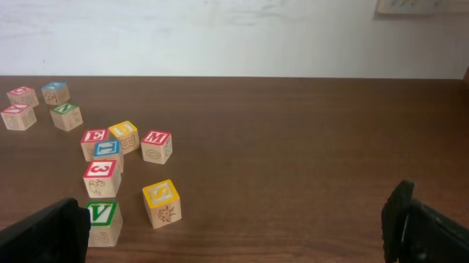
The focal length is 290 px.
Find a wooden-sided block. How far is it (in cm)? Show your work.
Location: (106, 222)
Edges: (104, 201), (104, 246)
Size in pixels = 246 - 201 = 45 px
Physical size ≈ 4.1 cm
Distance from the camera = focal length · physical size / size in pixels = 290 · 4.1 / 45 = 26.4 cm
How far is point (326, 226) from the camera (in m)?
0.293
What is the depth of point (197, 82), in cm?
60.3
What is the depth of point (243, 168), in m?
0.369
